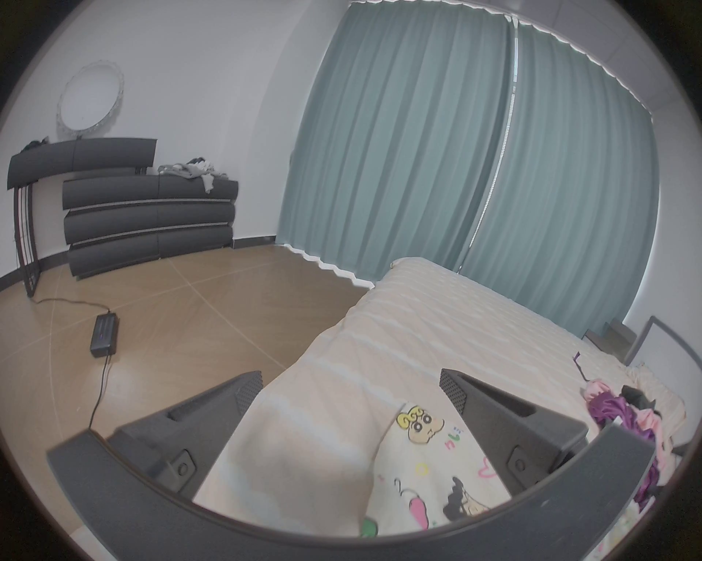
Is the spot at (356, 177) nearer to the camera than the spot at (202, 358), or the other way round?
The spot at (202, 358).
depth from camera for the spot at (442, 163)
Approx. 105 cm.
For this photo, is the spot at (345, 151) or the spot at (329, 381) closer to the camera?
The spot at (329, 381).
